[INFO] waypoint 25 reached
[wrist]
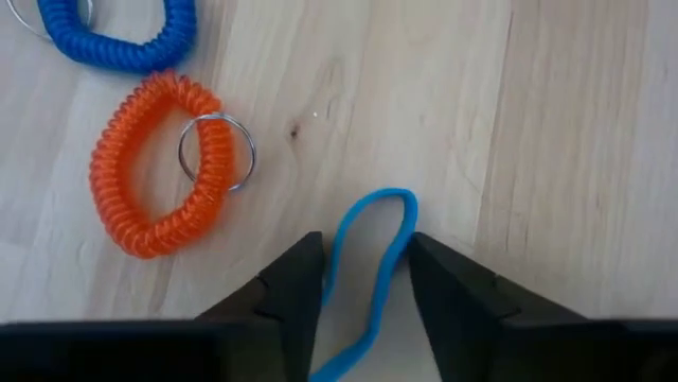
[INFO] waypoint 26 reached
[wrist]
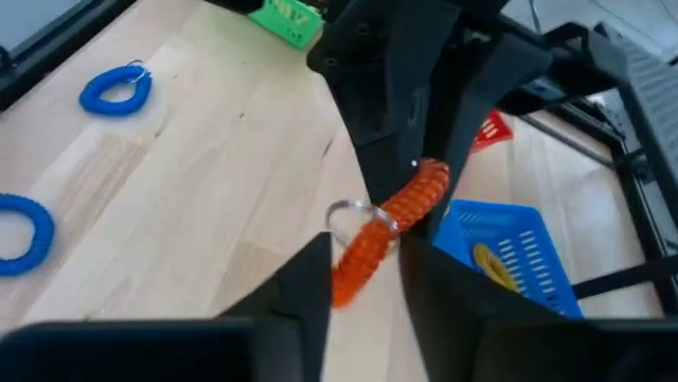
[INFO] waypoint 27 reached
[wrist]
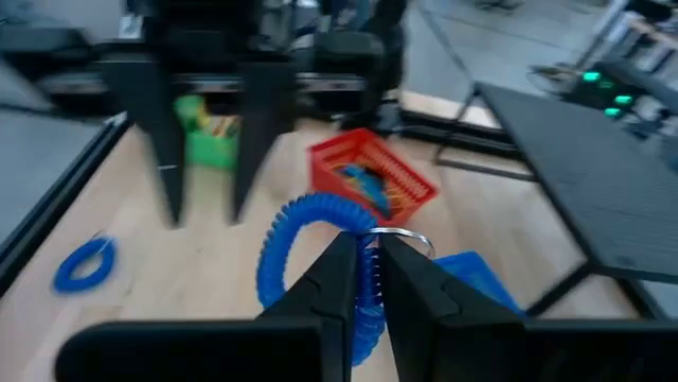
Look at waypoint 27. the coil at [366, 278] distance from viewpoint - 10.1 centimeters
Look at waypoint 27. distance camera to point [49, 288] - 30.4 centimeters
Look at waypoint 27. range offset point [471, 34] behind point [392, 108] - 340.0 centimeters
